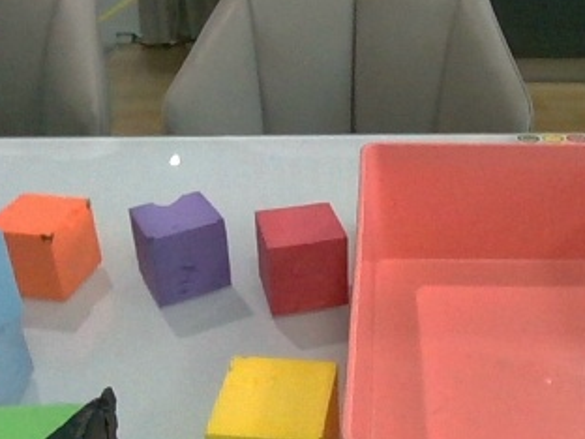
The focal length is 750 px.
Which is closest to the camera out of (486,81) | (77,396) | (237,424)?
(237,424)

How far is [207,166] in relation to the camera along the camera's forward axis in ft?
2.701

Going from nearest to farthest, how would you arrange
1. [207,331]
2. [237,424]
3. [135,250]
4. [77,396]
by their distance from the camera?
1. [237,424]
2. [77,396]
3. [207,331]
4. [135,250]

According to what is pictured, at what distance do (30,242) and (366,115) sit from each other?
0.611 meters

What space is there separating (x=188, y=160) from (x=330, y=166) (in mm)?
158

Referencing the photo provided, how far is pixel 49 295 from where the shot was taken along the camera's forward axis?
23.51 inches

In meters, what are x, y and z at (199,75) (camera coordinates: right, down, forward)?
(-0.121, -0.189, 1.000)

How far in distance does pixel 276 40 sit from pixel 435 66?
8.87 inches

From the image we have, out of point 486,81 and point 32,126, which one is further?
point 32,126

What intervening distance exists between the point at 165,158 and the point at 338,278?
0.352 meters

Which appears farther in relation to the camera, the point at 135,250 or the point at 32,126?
the point at 32,126

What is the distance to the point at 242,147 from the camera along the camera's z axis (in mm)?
858

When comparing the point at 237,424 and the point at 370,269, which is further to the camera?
the point at 370,269

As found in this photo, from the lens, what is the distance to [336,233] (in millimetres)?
548

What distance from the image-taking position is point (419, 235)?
2.011 feet

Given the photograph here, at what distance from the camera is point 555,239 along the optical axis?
23.63 inches

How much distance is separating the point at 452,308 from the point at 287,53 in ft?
1.961

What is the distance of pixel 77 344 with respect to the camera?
55.2 cm

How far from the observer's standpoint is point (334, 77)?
42.29 inches

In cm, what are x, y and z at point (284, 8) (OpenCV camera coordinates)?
(-1.1, -29.4, 105.2)

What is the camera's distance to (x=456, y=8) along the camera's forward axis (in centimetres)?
101.3

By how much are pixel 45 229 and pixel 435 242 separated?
1.011ft

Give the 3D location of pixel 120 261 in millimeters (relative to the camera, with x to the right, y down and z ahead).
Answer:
(-146, 36, 649)
